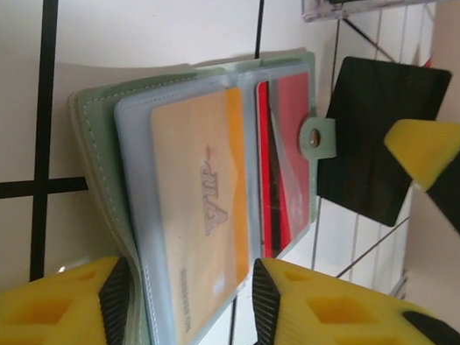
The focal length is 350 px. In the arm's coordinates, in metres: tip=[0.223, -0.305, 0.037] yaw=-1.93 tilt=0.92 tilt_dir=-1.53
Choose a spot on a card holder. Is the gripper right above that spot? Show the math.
Card holder: at (91, 163)
Where the gripper would land: (153, 257)
Offset right in the picture ~ -0.016 m
Offset up in the picture ~ 0.030 m
Picture right, in the arm's axes = (cos(yaw), sin(yaw)) = (cos(-1.93), sin(-1.93)) = (-0.352, -0.936)
Picture up, in the arm's axes = (-sin(yaw), cos(yaw)) = (0.936, -0.352)
Move = offset right * picture right + offset up * picture up = -0.016 * (-0.352, -0.936) + 0.030 * (0.936, -0.352) = (0.034, 0.004) m
Goal = tip + move = (0.223, -0.305) + (0.034, 0.004) = (0.257, -0.301) m
Length of the move = sqrt(0.034**2 + 0.004**2) = 0.034 m
Lined up (within 0.02 m)? 0.034 >= 0.02, so no
